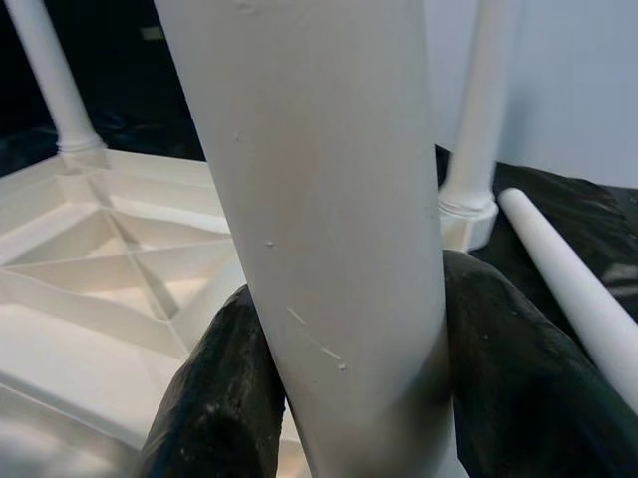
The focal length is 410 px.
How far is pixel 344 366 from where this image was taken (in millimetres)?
63

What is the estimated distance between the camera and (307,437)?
77mm

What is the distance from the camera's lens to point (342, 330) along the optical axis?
0.197 ft

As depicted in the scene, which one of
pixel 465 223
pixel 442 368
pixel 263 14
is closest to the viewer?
pixel 263 14

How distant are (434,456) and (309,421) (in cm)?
2.5

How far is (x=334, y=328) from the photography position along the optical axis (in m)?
0.060

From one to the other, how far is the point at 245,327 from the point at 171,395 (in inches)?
0.59

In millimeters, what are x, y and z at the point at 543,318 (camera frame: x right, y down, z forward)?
(35, 13, 63)

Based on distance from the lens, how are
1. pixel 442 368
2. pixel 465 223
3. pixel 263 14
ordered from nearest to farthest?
1. pixel 263 14
2. pixel 442 368
3. pixel 465 223

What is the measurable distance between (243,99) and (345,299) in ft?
0.101

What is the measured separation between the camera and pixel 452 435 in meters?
0.076

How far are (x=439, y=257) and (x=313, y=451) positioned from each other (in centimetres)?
4.5

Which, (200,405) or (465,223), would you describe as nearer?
(200,405)

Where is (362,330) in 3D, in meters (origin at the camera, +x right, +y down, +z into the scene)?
(0.006, 0.014, 0.060)

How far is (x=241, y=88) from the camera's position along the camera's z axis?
0.174ft

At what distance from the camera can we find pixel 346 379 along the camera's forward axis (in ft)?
0.210

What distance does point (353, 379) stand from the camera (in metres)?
0.064

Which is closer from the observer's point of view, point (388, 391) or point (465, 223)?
point (388, 391)

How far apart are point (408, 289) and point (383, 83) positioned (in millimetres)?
29

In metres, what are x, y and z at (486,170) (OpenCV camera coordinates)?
(0.151, -0.056, 0.364)

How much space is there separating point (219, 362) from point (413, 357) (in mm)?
30

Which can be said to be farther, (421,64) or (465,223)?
(465,223)

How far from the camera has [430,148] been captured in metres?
0.061
